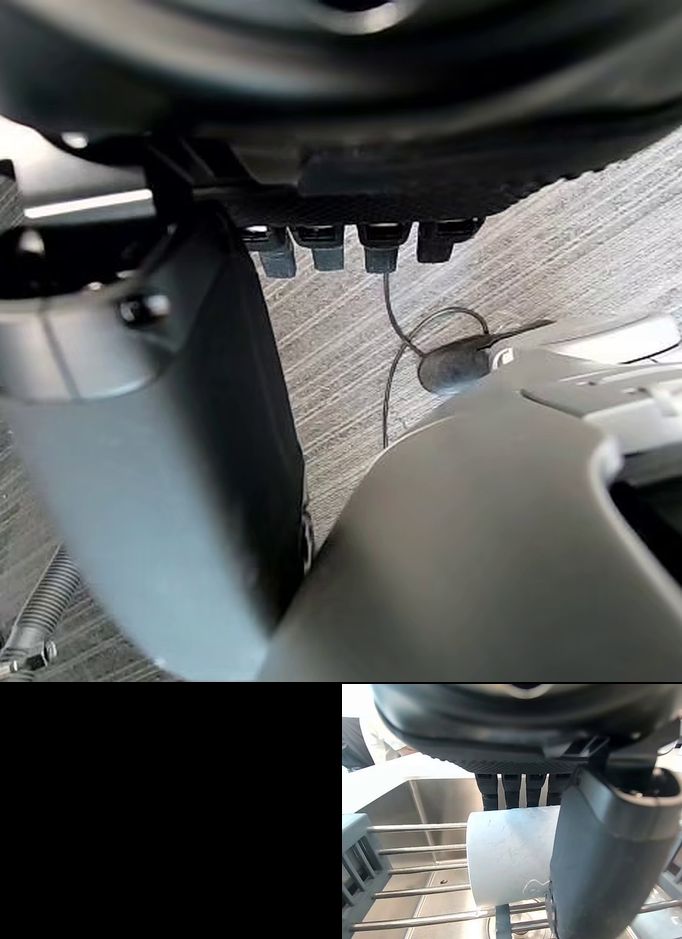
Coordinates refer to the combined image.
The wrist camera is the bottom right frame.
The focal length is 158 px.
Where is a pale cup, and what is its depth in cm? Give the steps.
Position in the image: (512, 853)
Edges: (511, 809), (519, 901)
Size in pixels = √((519 - 511)² + (901 - 809)²) = 92 px
Physical size ≈ 5.5 cm
Depth = focal length · physical size / size in pixels = 158 · 5.5 / 92 = 9.4 cm
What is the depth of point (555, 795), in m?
0.129
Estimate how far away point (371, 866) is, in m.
0.121
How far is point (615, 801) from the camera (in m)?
0.040
